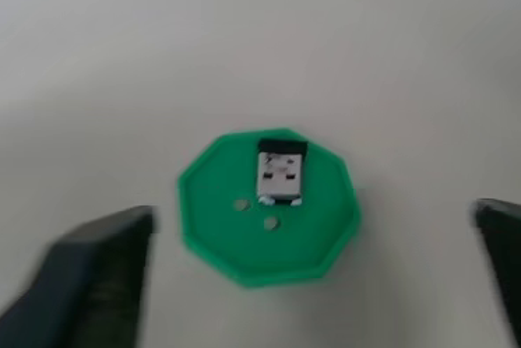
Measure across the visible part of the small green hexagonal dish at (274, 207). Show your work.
Physical size ≈ 4.7 cm
Opposite edges: (182, 216), (356, 200)
Apparent size = √((356 - 182)² + (216 - 200)²) = 175 px
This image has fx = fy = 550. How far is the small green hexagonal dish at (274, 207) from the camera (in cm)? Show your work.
Depth = focal length × physical size / apparent size = 550 × 4.7 / 175 = 14.8 cm
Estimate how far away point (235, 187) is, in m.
0.152
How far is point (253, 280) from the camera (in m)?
0.135
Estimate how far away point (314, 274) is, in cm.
13.8
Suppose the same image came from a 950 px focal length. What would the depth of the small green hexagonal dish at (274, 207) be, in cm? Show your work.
Depth = focal length × physical size / apparent size = 950 × 4.7 / 175 = 25.5 cm
